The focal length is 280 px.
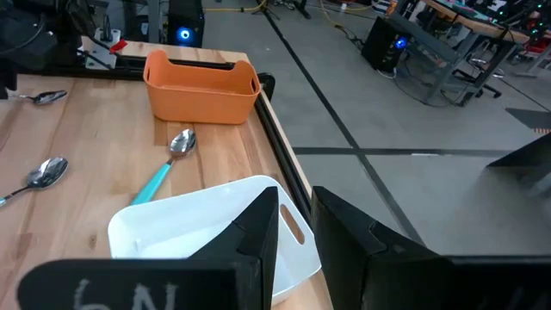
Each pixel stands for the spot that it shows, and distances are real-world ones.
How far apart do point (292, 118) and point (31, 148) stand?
72.49 inches

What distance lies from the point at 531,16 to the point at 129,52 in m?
3.706

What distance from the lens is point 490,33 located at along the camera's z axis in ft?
8.276

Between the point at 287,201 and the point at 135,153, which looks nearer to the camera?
the point at 287,201

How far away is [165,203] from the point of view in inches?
11.84

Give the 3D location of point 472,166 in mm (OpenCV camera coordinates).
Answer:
(1620, 118, 2264)

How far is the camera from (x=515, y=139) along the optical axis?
2800 mm

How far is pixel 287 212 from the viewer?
369mm

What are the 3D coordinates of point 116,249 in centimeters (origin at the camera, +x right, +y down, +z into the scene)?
(-14.9, 9.2, 26.2)

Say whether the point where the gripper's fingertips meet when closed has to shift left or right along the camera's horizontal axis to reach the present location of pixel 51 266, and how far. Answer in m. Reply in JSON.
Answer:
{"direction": "left", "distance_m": 0.037}

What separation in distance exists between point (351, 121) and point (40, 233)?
223.7cm

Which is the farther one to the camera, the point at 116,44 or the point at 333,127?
the point at 333,127

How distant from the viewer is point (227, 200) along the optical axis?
1.152ft

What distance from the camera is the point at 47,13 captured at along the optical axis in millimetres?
448

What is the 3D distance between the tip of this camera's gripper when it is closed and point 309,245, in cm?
22.4

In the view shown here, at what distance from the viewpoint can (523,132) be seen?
2.981 metres

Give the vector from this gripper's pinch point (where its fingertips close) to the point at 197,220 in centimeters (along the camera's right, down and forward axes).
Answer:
(-10.7, 6.7, 24.2)

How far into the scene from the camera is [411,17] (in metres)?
3.547

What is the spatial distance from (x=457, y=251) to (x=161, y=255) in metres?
1.771

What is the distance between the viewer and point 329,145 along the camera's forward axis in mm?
2022

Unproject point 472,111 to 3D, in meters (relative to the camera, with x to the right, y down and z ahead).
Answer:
(2.205, -0.452, 3.080)

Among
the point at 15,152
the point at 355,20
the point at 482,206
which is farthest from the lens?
the point at 355,20

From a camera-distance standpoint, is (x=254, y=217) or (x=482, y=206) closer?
(x=254, y=217)

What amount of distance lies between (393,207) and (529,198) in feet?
4.227

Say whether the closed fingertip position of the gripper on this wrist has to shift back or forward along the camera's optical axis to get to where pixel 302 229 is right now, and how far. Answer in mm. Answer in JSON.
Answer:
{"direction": "forward", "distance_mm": 219}

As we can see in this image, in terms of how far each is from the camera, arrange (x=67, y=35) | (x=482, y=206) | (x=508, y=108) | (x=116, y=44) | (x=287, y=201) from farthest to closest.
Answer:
(x=508, y=108)
(x=482, y=206)
(x=116, y=44)
(x=67, y=35)
(x=287, y=201)

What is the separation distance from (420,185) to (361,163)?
437 mm
